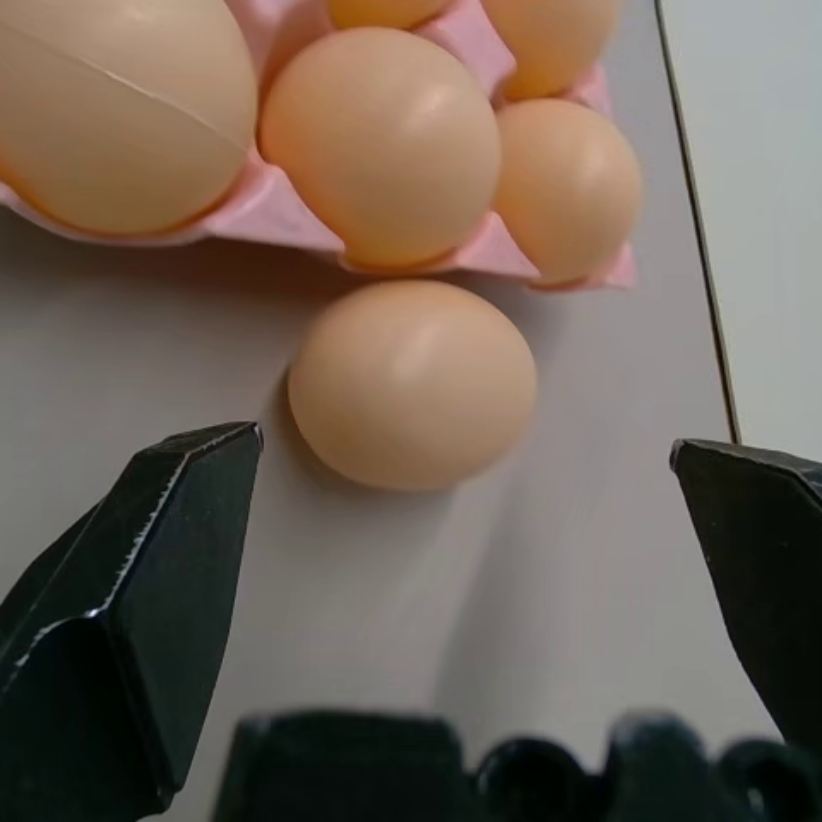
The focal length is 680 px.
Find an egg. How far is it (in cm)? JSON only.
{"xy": [413, 382], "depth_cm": 10.9}
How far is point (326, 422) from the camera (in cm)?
11.3
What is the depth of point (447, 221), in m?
0.12
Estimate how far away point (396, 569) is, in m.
0.13
